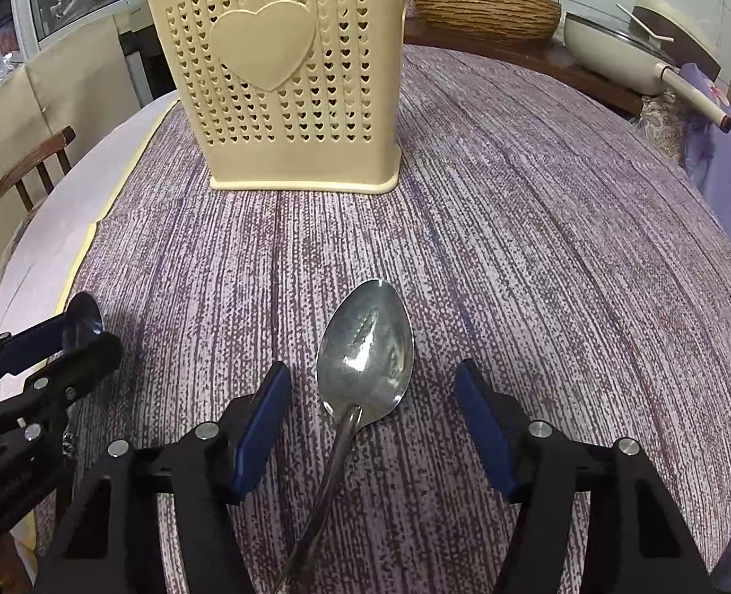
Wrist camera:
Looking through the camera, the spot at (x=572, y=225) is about 17.2 cm away.
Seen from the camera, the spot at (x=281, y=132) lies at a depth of 16.4 cm.
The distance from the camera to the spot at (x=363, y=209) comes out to 18.3 cm.
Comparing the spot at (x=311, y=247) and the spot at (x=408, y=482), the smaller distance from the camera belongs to the spot at (x=408, y=482).
